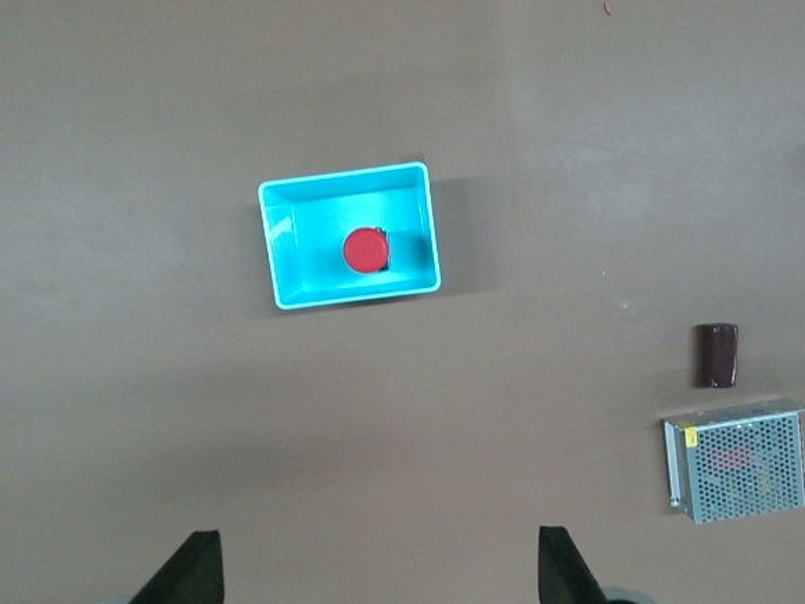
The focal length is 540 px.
Is the button less than 2.6 cm in width? (Y/N)
=> N
Which 3D move takes the box located at column 286, row 265 to the button located at column 367, row 250, stated as camera left/right, up/down and forward/back distances? Use centimetres. No need to be exact. Positive means right and up and forward.
=> 8, 1, -4
